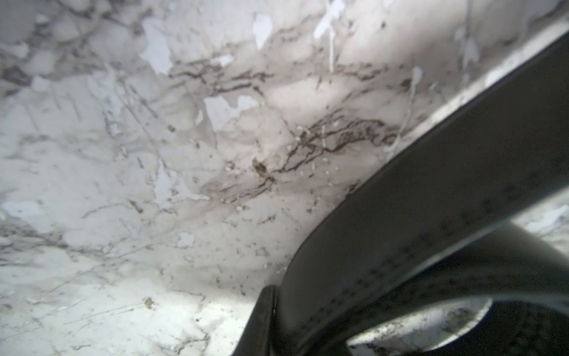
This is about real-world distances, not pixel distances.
measured distance the point at <132, 228> to the point at <258, 123>: 6.6cm
closest to lens, the point at <118, 201> or the point at <500, 18>: the point at <500, 18>
the point at <209, 39> distance from the point at <118, 201>: 6.4cm
the point at <257, 106> camera distance: 6.3cm
sensor-to-point at <209, 39> distance: 5.7cm
the point at <132, 228> depth estimate: 8.0cm
